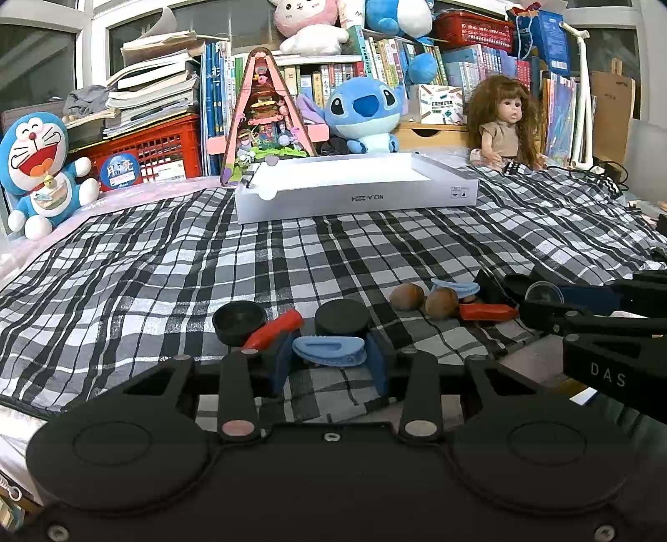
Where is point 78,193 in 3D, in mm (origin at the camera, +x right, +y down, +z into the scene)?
(-515, -141, 467)

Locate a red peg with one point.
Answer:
(273, 332)

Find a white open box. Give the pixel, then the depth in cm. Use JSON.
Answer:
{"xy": [354, 200], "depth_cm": 34.4}

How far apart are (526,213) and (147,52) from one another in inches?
30.17

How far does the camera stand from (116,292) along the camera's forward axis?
0.20m

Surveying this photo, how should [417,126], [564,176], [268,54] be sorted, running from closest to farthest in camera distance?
1. [268,54]
2. [564,176]
3. [417,126]

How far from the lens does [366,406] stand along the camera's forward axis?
13.1 cm

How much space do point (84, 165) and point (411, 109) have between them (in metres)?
0.75

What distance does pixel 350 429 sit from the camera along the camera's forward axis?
60 mm

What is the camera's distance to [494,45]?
60.1cm

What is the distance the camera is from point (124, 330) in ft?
0.56

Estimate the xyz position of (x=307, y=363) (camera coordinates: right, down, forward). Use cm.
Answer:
(-1.3, 5.4, 16.1)

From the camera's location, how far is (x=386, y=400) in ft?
0.44

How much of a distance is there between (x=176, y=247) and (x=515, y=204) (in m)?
0.45

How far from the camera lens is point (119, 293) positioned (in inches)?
8.01

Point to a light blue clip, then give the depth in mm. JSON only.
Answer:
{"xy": [329, 350], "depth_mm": 152}

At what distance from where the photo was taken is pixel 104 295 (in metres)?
0.21

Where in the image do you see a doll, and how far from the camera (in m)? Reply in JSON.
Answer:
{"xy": [507, 125], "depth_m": 0.570}

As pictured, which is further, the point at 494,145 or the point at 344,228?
the point at 494,145

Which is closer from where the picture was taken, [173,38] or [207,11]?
[173,38]

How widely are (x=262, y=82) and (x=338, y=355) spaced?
493 millimetres

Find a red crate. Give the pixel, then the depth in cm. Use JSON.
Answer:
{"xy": [154, 150], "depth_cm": 54.3}
